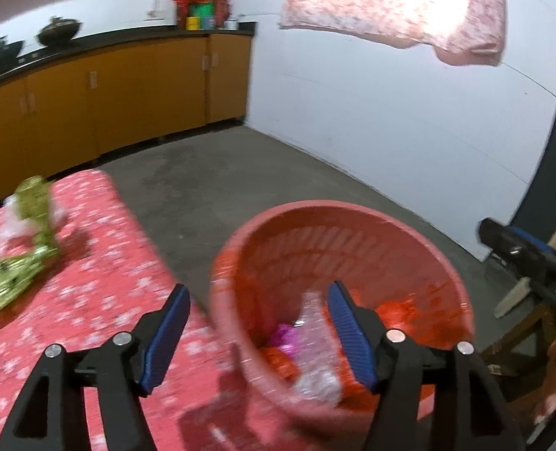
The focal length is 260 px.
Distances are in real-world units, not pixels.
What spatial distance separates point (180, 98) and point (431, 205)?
1641 millimetres

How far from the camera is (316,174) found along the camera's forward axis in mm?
1465

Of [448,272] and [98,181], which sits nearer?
[448,272]

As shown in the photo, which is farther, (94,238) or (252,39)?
(252,39)

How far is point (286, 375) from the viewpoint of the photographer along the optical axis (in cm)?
25.4

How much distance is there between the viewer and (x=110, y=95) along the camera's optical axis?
1101mm

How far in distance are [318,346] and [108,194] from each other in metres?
0.344

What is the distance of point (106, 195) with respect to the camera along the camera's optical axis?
29.4cm

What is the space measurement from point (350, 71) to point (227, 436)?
1.500 m

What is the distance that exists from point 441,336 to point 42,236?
1.434ft

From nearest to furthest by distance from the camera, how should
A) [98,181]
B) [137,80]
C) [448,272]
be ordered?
1. [448,272]
2. [98,181]
3. [137,80]

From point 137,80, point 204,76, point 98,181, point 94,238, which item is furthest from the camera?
point 204,76

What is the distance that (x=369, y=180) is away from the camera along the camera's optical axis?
1.410 metres

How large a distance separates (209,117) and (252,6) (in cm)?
95.1

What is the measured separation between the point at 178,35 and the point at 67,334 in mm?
1669

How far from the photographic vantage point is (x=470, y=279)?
92.0 cm

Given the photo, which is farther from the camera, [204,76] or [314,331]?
[204,76]

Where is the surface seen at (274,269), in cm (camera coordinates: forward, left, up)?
(34.4, 0.5, -6.0)

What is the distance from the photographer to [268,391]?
0.472 feet

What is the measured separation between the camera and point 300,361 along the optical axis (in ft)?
0.923

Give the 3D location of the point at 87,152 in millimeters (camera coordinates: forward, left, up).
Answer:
(1182, 1140, 439)

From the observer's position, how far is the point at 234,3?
4.764 ft

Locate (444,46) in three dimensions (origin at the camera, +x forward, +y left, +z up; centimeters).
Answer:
(73.8, -75.4, 77.7)
